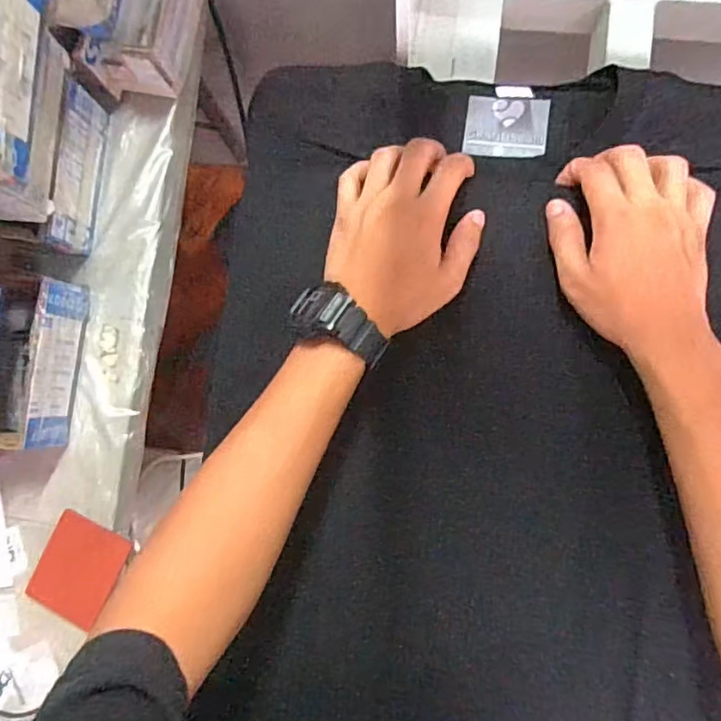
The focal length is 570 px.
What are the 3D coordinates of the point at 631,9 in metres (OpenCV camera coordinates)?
(0.248, -0.324, 0.536)

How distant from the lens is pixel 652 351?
35.8 centimetres

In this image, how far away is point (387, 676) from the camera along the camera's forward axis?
1.366 ft

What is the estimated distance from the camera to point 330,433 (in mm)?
364

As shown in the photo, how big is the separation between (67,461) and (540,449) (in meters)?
0.45

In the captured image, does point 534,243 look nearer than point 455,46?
Yes

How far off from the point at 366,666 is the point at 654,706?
19.2 centimetres

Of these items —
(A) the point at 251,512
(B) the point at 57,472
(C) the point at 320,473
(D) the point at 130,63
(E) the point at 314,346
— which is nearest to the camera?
(A) the point at 251,512

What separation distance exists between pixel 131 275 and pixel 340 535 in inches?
13.33

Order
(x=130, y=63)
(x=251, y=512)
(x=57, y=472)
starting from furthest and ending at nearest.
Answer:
1. (x=57, y=472)
2. (x=130, y=63)
3. (x=251, y=512)

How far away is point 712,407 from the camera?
0.34 metres

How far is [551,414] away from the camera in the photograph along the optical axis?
1.409 feet

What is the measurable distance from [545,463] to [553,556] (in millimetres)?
67

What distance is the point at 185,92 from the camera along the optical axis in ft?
1.90

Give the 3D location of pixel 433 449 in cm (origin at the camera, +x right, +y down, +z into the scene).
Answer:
(5.4, 6.8, 43.9)

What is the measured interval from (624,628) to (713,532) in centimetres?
11.4

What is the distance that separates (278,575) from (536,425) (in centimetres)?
21.7

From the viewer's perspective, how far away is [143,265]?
1.863ft

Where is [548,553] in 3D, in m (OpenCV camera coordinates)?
(0.136, 0.141, 0.425)

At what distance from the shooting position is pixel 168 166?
1.897 feet

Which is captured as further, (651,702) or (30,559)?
(30,559)

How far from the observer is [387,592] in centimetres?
42.7

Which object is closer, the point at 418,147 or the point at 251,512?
the point at 251,512
